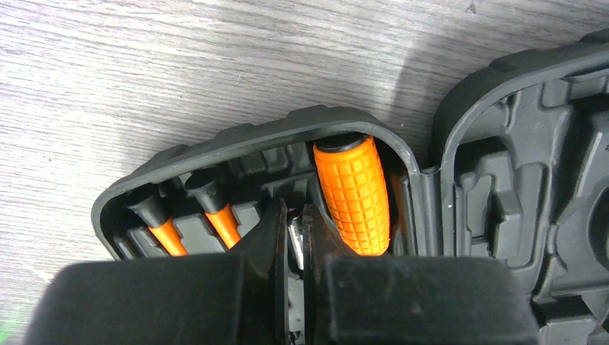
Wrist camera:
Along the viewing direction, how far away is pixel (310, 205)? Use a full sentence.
The range from the camera to pixel (310, 205) is 137 mm.

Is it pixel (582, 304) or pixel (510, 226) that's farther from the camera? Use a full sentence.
Checking pixel (582, 304) against pixel (510, 226), the farther from the camera turns out to be pixel (582, 304).

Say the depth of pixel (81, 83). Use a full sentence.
Measured from the camera, pixel (81, 83) is 132 mm away.

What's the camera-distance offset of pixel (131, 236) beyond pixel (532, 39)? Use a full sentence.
From the viewpoint, pixel (131, 236) is farther than pixel (532, 39) by approximately 23 mm.

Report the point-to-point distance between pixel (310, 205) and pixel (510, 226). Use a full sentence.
From pixel (310, 205) to pixel (510, 226) it is 86 mm.

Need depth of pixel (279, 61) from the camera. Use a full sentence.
Seen from the camera, pixel (279, 61) lies at a depth of 126 mm.

